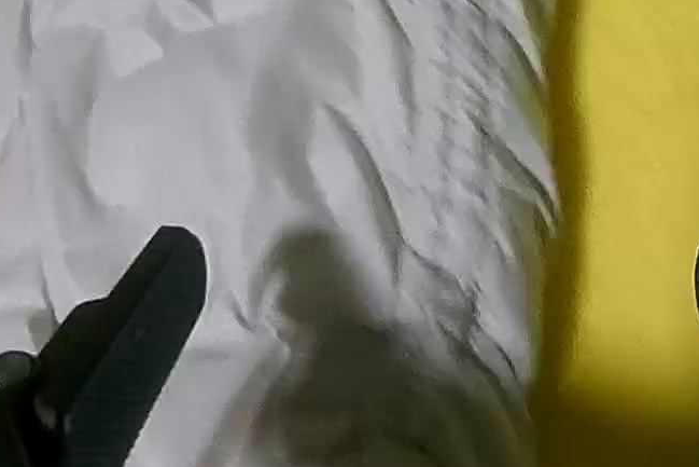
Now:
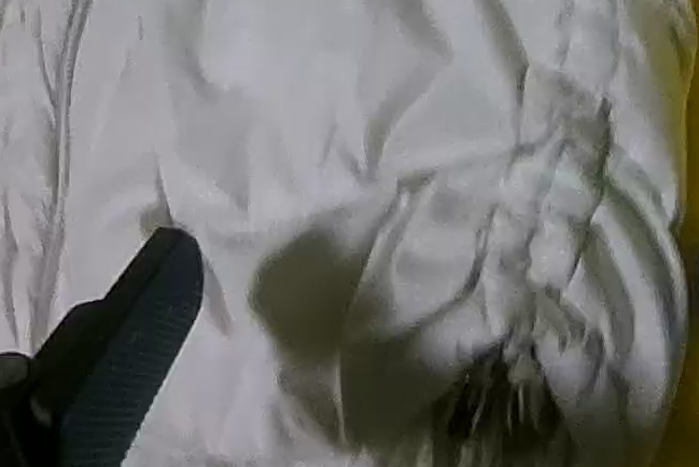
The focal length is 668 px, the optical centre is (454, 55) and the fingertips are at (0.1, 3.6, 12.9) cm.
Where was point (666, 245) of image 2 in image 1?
[519, 407]
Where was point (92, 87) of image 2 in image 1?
out of view
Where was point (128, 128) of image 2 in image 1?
[8, 218]
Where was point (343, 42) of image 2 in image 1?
[228, 187]
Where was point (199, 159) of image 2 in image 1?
[83, 272]
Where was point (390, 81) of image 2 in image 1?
[272, 239]
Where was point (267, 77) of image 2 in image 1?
[152, 204]
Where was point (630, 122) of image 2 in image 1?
[493, 307]
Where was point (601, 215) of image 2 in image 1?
[463, 385]
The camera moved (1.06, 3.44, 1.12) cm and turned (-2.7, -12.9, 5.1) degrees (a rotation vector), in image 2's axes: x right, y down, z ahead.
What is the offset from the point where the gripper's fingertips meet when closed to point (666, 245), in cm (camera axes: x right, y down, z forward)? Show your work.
Same point in image 1: (519, 407)
Lens distortion: too large to triangulate
Depth by eye ≈ 11.9 cm
Right of the camera ≈ 4.0 cm
Down from the camera ≈ 3.6 cm
From the fingertips = (right, down, depth) - fingertips = (4.0, 3.6, 11.9) - (0.1, 3.6, 12.9) = (3.9, 0.0, -1.0) cm
Between the fingers? maybe
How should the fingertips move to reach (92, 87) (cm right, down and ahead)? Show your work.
Same point in image 1: out of view, so can't triangulate
Depth by eye ≈ 27.6 cm
Right of the camera ≈ -16.8 cm
Down from the camera ≈ 1.5 cm
From the fingertips = (right, down, depth) - fingertips = (-16.8, 1.5, 27.6) - (0.1, 3.6, 12.9) = (-16.9, -2.1, 14.7) cm
Between the fingers? no
